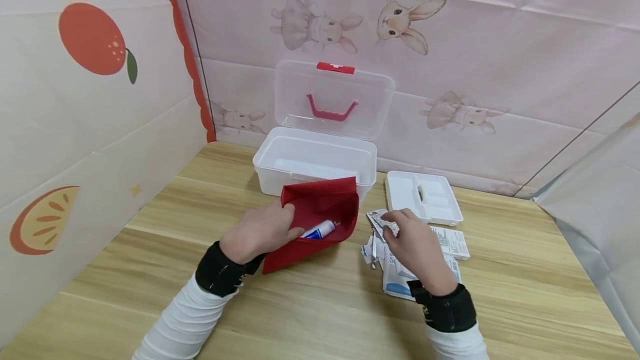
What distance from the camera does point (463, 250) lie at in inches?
20.45

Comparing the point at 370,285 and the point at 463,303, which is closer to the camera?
the point at 463,303

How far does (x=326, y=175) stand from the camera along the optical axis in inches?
26.99

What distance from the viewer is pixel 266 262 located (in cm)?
44.2

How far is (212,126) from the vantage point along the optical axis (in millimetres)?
706

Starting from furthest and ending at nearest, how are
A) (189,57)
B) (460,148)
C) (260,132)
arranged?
(260,132), (460,148), (189,57)

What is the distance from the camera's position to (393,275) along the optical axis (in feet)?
1.556

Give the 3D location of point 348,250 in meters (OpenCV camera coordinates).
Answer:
(0.051, 0.166, 0.511)

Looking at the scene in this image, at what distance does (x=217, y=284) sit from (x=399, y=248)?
0.842ft

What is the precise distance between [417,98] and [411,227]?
0.378 metres

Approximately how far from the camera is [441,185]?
64.2 centimetres

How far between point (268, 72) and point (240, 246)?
490 millimetres

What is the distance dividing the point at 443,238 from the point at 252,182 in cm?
48.4

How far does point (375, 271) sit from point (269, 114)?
0.518 m

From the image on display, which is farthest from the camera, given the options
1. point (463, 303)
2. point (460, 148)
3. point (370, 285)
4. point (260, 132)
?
point (260, 132)

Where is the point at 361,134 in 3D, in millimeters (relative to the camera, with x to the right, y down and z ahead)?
(100, -136, 648)

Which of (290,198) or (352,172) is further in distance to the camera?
(352,172)

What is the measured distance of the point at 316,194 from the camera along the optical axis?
1.541 feet

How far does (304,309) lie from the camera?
0.409 metres

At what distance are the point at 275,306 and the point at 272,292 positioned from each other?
0.091 ft

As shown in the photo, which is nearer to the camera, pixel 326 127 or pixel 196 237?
pixel 196 237

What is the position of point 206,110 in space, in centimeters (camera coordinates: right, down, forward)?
(-32.8, -21.6, 66.9)

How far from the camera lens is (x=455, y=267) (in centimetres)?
50.0
